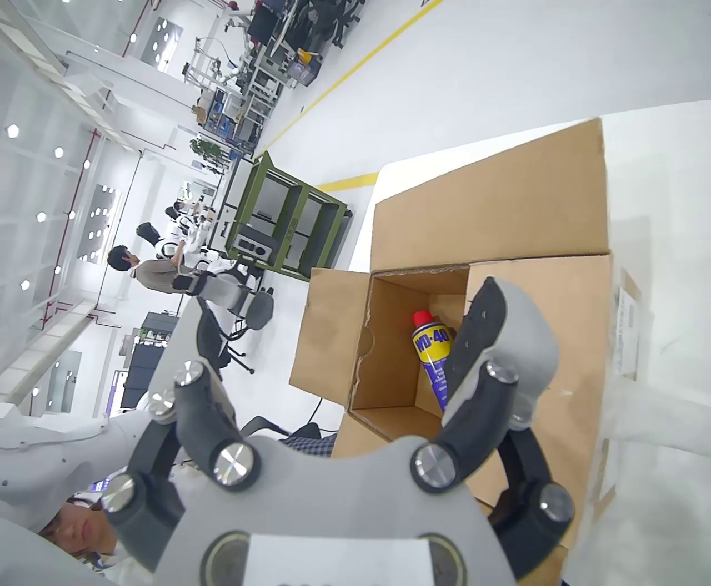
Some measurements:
Which object lies further away from the lens, the spot at [278, 370] or the spot at [586, 264]?
[A] the spot at [586, 264]
[B] the spot at [278, 370]
[B] the spot at [278, 370]
Which is at less depth: the spot at [618, 218] or the spot at [487, 283]?
[A] the spot at [487, 283]
[B] the spot at [618, 218]
[A] the spot at [487, 283]
Quick one: depth of the spot at [525, 225]?
[A] 3.4 in
[B] 6.9 in
[C] 4.8 in
[D] 9.8 in
[D] 9.8 in
i need the depth for the spot at [409, 243]
[A] 8.3 in
[B] 2.6 in
[C] 4.6 in
[D] 14.8 in
[D] 14.8 in
How far away does the spot at [158, 124] sit from the point where this was shot?
[A] 221.5 in
[B] 108.2 in
[A] 221.5 in
